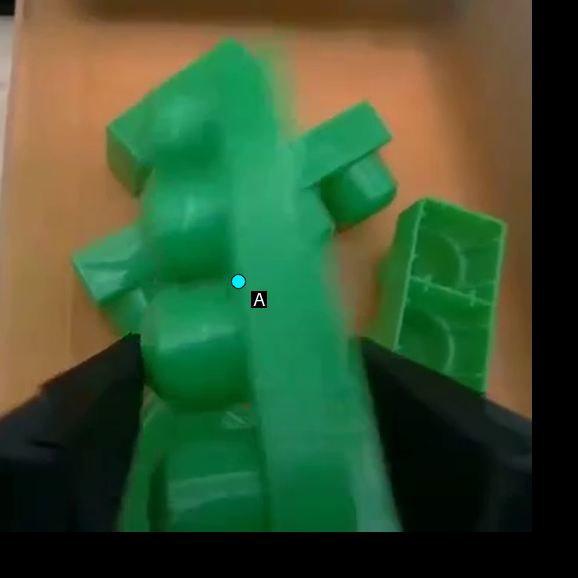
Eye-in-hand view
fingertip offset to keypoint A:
Left: 3 millimeters; up: 16 millimeters; forward: 1 millimeter.
